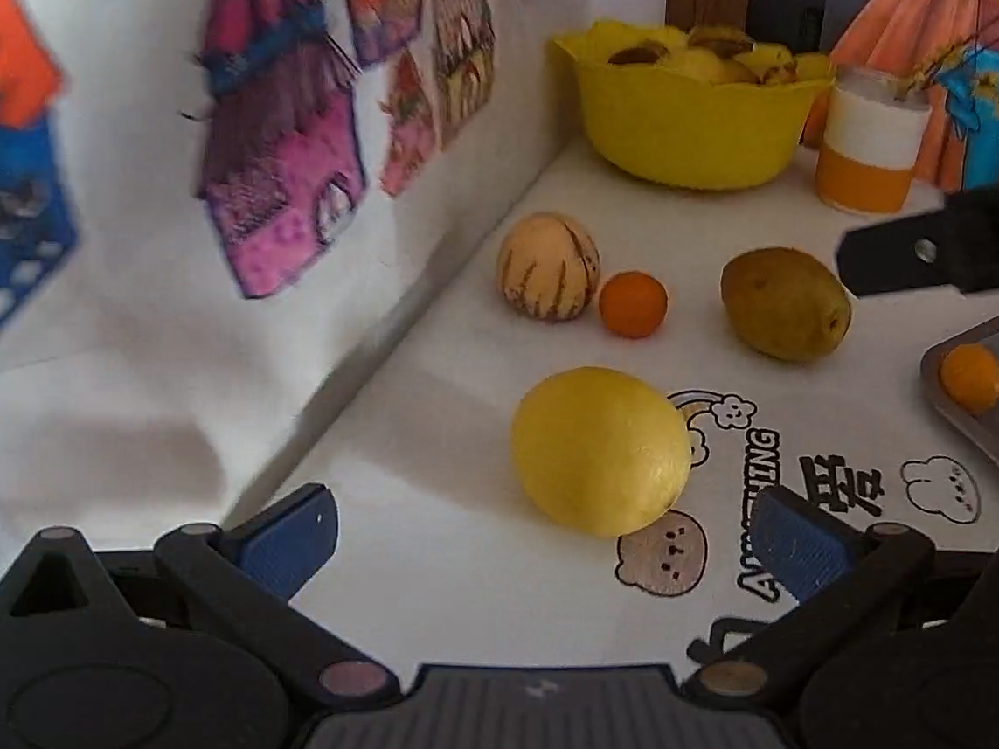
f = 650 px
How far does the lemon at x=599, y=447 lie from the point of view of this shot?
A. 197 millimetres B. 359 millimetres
A.
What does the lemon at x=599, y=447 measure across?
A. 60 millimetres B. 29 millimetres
A.
